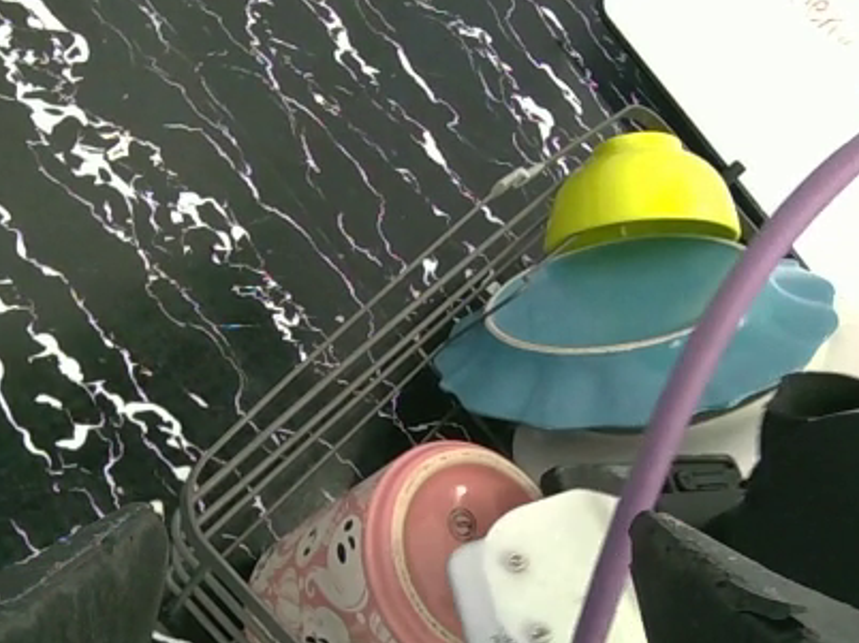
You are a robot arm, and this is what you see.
Input: camera to the pink mug at x=355, y=582 distance pls
Report lengths in mm.
Output: From the viewpoint of this photo, the pink mug at x=355, y=582 is 274 mm away.
Input: Along whichever side is longest, how long is the yellow-green bowl at x=639, y=186? Report lengths in mm.
Output: Physically, the yellow-green bowl at x=639, y=186 is about 94 mm in length.
Input: Distance, the pink mug at x=355, y=582 to the yellow-green bowl at x=639, y=186? Report lengths in mm.
Output: The 3D distance between the pink mug at x=355, y=582 and the yellow-green bowl at x=639, y=186 comes to 292 mm.
